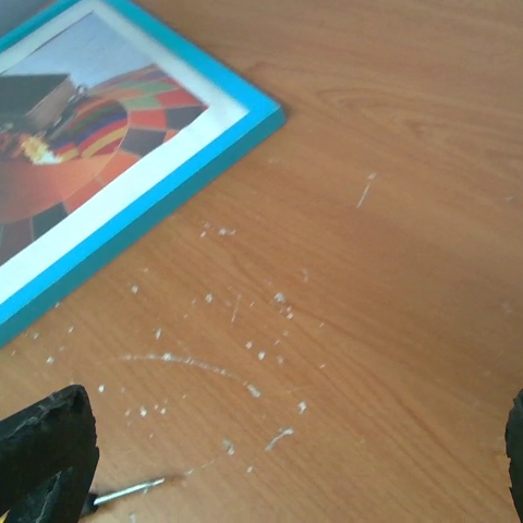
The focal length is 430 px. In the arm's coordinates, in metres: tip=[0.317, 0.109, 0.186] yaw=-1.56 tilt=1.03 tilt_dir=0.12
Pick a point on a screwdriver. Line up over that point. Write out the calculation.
Screwdriver: pixel (96, 500)
Where the gripper would land: (359, 470)
Error right in the picture ≈ -0.169 m
Error up in the picture ≈ -0.016 m
Picture right, in the arm's axes = (cos(yaw), sin(yaw)) = (cos(-1.56), sin(-1.56)) = (0.011, -1.000)
Picture up, in the arm's axes = (-sin(yaw), cos(yaw)) = (1.000, 0.011)
Move = error right × picture right + error up × picture up = -0.169 × (0.011, -1.000) + (-0.016) × (1.000, 0.011) = (-0.018, 0.169) m
Goal = tip + move = (0.317, 0.109) + (-0.018, 0.169) = (0.299, 0.278) m
Length of the move = √((-0.018)² + 0.169²) = 0.170 m
Lined up already (within 0.02 m)? 0.170 ≥ 0.02, so no
